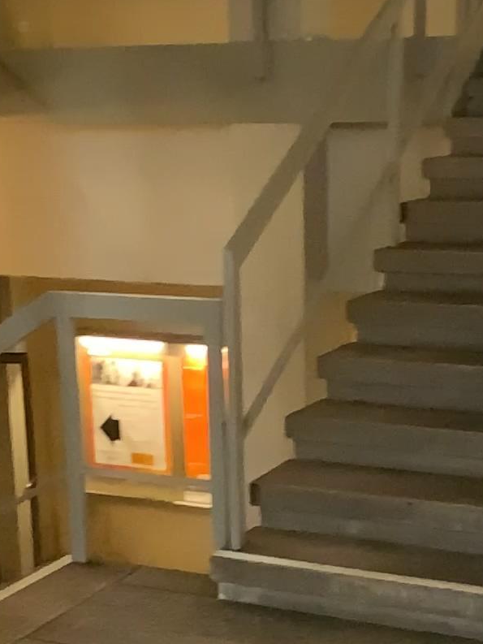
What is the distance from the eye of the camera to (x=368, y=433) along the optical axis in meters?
4.40

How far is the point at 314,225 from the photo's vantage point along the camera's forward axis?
485 centimetres

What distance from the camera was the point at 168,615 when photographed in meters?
3.94

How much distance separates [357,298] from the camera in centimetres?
499

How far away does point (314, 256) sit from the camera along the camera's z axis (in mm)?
4822

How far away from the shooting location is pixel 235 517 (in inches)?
159
